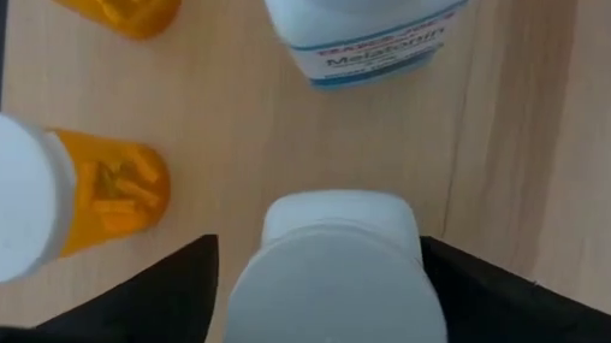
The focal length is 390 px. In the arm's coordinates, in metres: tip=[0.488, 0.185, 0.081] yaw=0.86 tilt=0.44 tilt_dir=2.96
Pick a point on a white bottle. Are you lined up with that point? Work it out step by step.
White bottle: pixel (362, 18)
Spot straight below the gripper: (324, 256)
Error right in the picture ~ 0.012 m
Error up in the picture ~ 0.052 m
Picture right, in the arm's axes = (cos(yaw), sin(yaw)) = (cos(0.86), sin(0.86)) = (0.652, 0.758)
Picture up, in the arm's axes = (-sin(yaw), cos(yaw)) = (-0.758, 0.652)
Move = error right * picture right + error up * picture up = 0.012 * (0.652, 0.758) + 0.052 * (-0.758, 0.652) = (-0.032, 0.043) m
New position = tip + move = (0.488, 0.185) + (-0.032, 0.043) = (0.456, 0.228) m
Length of the move = sqrt((-0.032)**2 + 0.043**2) = 0.054 m
Lined up (within 0.02 m)? 0.054 >= 0.02, so no
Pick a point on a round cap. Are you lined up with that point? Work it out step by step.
Round cap: pixel (336, 331)
Spot straight below the gripper: (324, 256)
Error right in the picture ~ 0.008 m
Error up in the picture ~ -0.008 m
Picture right, in the arm's axes = (cos(yaw), sin(yaw)) = (cos(0.86), sin(0.86)) = (0.652, 0.758)
Picture up, in the arm's axes = (-sin(yaw), cos(yaw)) = (-0.758, 0.652)
Move = error right * picture right + error up * picture up = 0.008 * (0.652, 0.758) + (-0.008) * (-0.758, 0.652) = (0.011, 0.001) m
New position = tip + move = (0.488, 0.185) + (0.011, 0.001) = (0.499, 0.186) m
Length of the move = sqrt(0.011**2 + 0.001**2) = 0.011 m
Lined up (within 0.02 m)? 0.011 < 0.02, so yes
